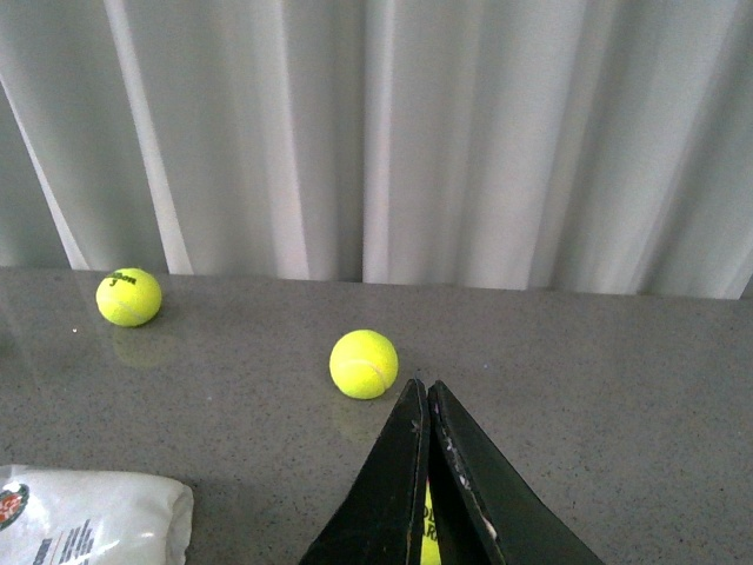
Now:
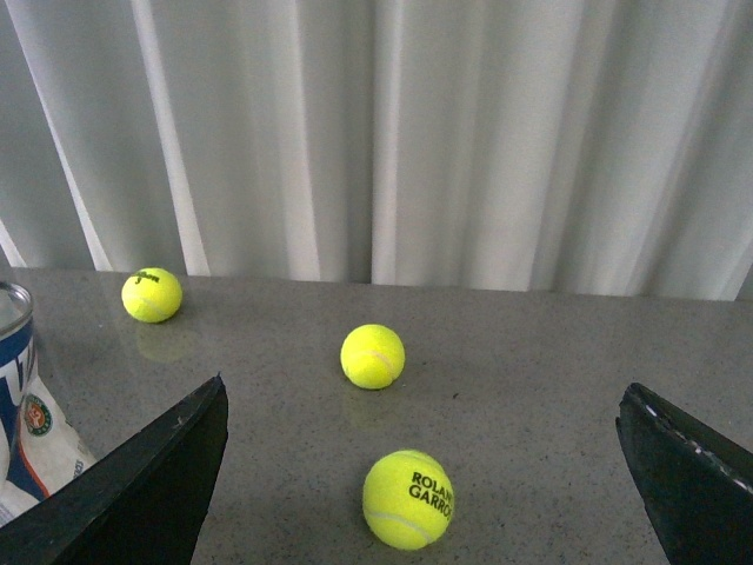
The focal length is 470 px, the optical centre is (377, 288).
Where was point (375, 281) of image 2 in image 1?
[367, 280]
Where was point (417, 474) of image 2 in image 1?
hidden
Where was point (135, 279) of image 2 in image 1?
[110, 281]
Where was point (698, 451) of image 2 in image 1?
on the gripper
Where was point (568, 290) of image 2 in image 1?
[568, 288]
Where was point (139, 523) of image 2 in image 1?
on the gripper
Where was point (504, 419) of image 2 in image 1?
[503, 431]
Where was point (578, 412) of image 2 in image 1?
[581, 422]
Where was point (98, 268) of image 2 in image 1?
[73, 267]
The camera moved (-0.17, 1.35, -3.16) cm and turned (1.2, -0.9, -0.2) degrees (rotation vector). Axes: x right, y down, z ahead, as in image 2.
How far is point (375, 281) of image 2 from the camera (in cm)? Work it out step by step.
Match in image 1: (367, 280)
Lens distortion: small
Without the rotation = (367, 280) rotated by (-1.2, 0.9, 0.2) degrees = (374, 290)
Parallax in y = 290 - 281 = 9 px, too small to triangulate
Depth by eye ≈ 70.3 cm
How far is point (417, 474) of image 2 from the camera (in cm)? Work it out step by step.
Match in image 1: hidden, so can't triangulate
Depth by eye ≈ 33.2 cm
